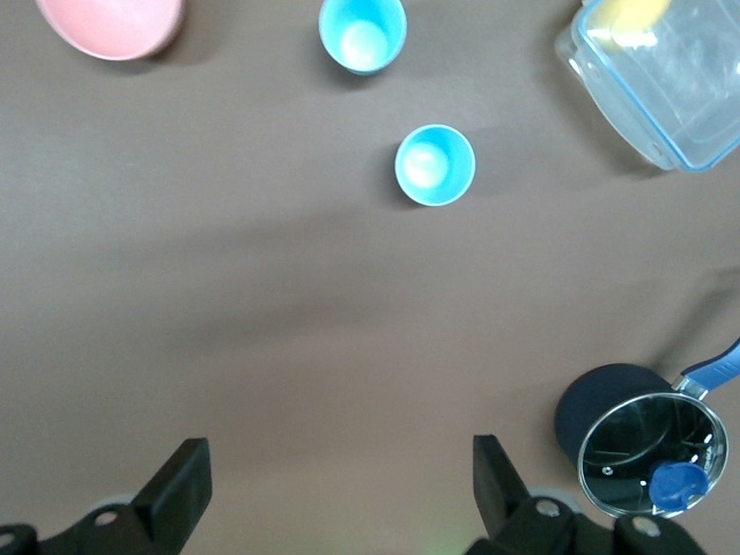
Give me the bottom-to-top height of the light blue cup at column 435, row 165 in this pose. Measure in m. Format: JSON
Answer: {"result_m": 0.052}
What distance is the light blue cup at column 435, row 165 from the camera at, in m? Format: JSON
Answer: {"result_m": 0.505}
